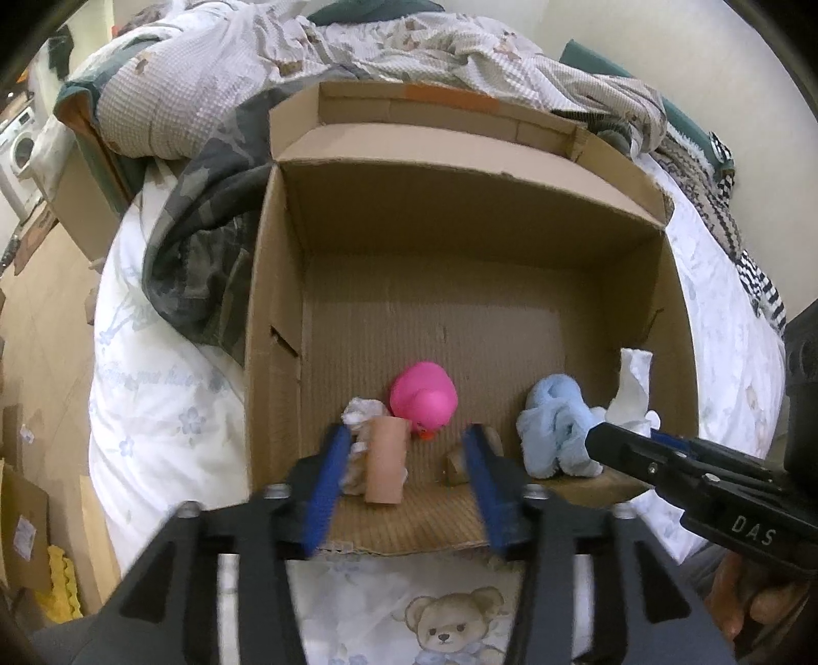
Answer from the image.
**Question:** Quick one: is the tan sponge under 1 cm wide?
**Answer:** No.

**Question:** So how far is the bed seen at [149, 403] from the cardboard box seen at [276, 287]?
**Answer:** Roughly 16.3 cm.

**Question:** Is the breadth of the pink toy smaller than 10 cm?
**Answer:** Yes.

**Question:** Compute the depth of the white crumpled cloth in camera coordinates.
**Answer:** Roughly 19.1 cm.

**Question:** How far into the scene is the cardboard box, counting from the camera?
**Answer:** Roughly 14.9 cm.

